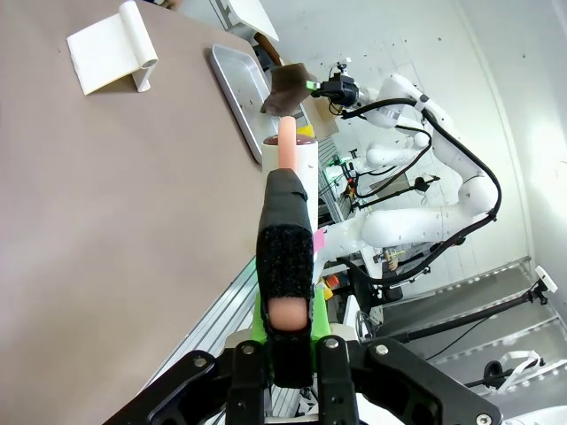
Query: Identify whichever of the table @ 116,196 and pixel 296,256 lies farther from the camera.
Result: I think the table @ 116,196.
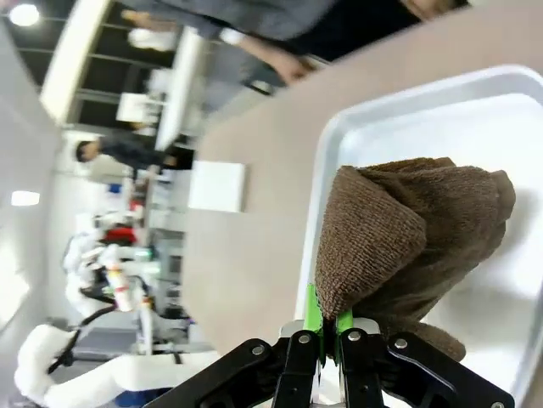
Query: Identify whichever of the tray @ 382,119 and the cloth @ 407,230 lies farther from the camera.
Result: I think the tray.
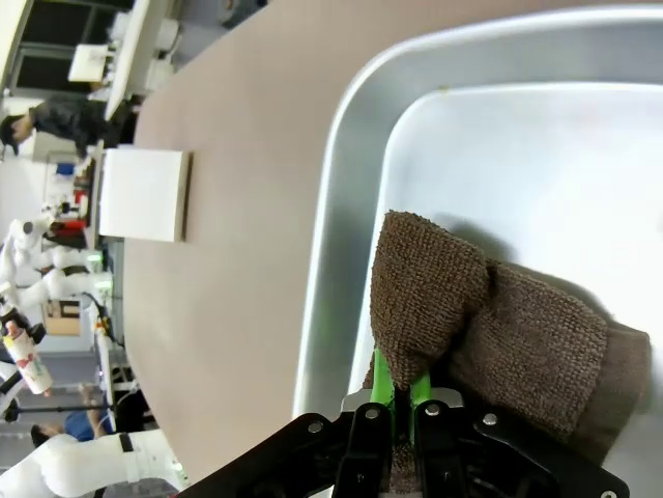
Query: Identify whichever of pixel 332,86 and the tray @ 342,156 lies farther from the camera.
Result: I think pixel 332,86.
